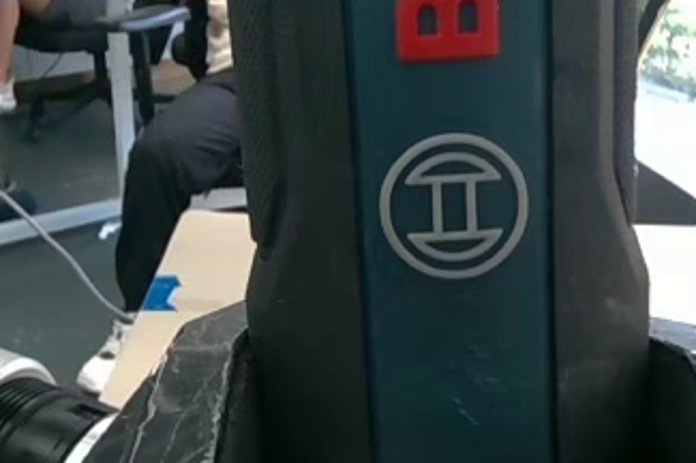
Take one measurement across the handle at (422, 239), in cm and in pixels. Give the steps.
Physical size ≈ 3.2 cm
Edge pixels: (259, 243), (632, 235)
Size in the image = sqrt((632 - 259)^2 + (243 - 235)^2) = 373 px
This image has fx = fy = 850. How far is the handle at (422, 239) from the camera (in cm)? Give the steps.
Distance = focal length * physical size / size in the image = 850 * 3.2 / 373 = 7.3 cm
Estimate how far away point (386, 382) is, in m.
0.07
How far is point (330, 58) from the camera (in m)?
0.07
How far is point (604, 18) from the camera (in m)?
0.07
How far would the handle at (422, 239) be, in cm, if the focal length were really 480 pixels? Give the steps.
Distance = focal length * physical size / size in the image = 480 * 3.2 / 373 = 4.1 cm
